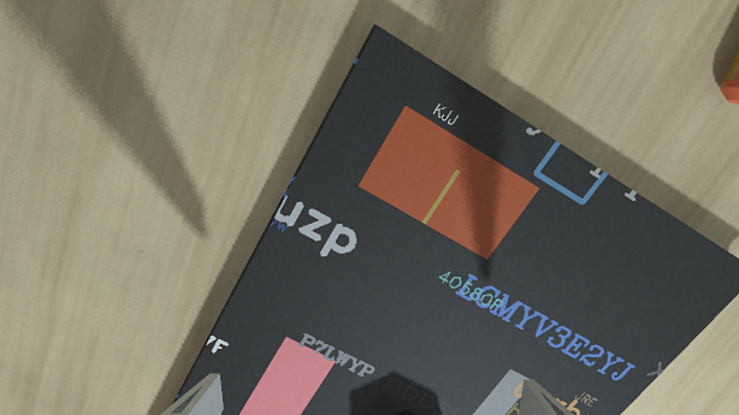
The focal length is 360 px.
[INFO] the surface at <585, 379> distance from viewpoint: 0.135 meters
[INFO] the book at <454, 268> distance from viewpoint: 0.124 meters
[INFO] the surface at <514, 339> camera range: 0.131 meters
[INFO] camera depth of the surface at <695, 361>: 0.144 meters
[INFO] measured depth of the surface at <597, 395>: 0.137 meters
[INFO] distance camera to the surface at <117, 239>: 0.133 meters
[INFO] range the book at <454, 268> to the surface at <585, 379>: 0.069 meters
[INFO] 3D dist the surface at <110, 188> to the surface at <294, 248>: 0.069 meters
